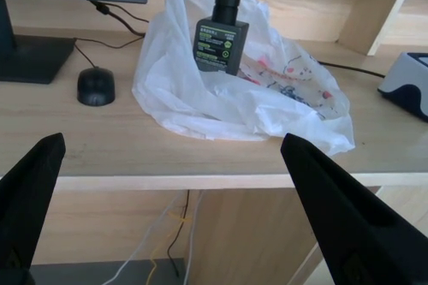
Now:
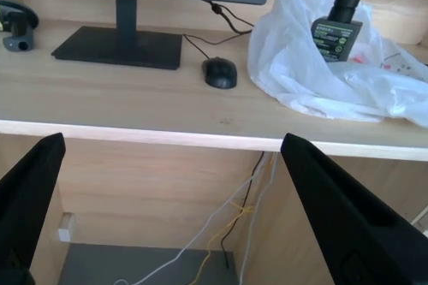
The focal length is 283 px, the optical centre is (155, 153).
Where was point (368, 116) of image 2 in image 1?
[251, 135]
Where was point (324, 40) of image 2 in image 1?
[210, 44]
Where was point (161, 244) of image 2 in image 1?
[106, 257]
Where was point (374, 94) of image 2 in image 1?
[244, 113]
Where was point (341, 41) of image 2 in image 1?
[226, 45]
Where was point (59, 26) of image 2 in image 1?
out of view
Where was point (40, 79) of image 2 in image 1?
out of view
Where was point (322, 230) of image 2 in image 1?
on the gripper
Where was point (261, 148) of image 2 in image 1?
[111, 187]
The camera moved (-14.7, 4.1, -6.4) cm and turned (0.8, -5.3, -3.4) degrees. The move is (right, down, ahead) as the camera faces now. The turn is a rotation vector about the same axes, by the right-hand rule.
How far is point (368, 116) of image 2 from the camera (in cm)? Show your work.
In image 1: (251, 135)
Lens distortion: small
With the camera's turn undone = (251, 135) rotated by (-0.8, 5.3, 3.4) degrees = (282, 145)
Shift in x = 282 - 368 = -86 px
Pixels from centre = 282 - 155 = 127 px
Depth = (focal length · move right - pixels from centre · move ahead) / shift = (283 · (-14.7) - 127 · (-6.4)) / (-86) = (-4160.1 - (-812.8)) / (-86) = -3347.3 / (-86) = 38.9 cm
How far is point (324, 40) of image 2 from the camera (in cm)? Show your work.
In image 1: (210, 44)
Lens distortion: small
With the camera's turn undone = (210, 44) rotated by (-0.8, 5.3, 3.4) degrees = (244, 50)
Shift in x = 244 - 324 = -80 px
Pixels from centre = 244 - 155 = 89 px
Depth = (focal length · move right - pixels from centre · move ahead) / shift = (283 · (-14.7) - 89 · (-6.4)) / (-80) = (-4160.1 - (-569.6)) / (-80) = -3590.5 / (-80) = 44.9 cm
